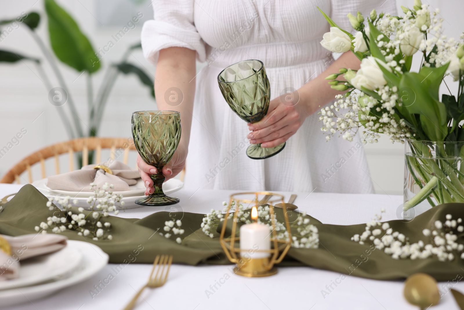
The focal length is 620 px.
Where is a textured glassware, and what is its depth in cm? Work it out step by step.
Pixel: (248, 98)
Opposite edges: (238, 62), (266, 157)
Apparent size = sqrt((266 - 238)^2 + (157 - 62)^2) = 99 px
Physical size ≈ 17.8 cm
Distance from the camera = focal length * physical size / apparent size = 620 * 17.8 / 99 = 111.5 cm
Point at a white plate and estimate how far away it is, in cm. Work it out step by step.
Pixel: (128, 200)
Opposite edges: (32, 184), (182, 185)
Apparent size = sqrt((182 - 32)^2 + (185 - 184)^2) = 150 px
Physical size ≈ 27.6 cm
Distance from the camera = focal length * physical size / apparent size = 620 * 27.6 / 150 = 114.1 cm
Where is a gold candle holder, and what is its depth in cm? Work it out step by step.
Pixel: (276, 244)
Opposite edges: (249, 192), (259, 276)
Apparent size = sqrt((259 - 249)^2 + (276 - 192)^2) = 85 px
Physical size ≈ 10.9 cm
Distance from the camera = focal length * physical size / apparent size = 620 * 10.9 / 85 = 79.5 cm
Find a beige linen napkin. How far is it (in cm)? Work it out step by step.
Pixel: (95, 177)
Opposite edges: (47, 182), (139, 174)
Apparent size = sqrt((139 - 47)^2 + (182 - 174)^2) = 92 px
Physical size ≈ 17.0 cm
Distance from the camera = focal length * physical size / apparent size = 620 * 17.0 / 92 = 114.6 cm
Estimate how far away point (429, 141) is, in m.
0.895
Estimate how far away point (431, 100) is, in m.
0.858
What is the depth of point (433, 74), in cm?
83.4
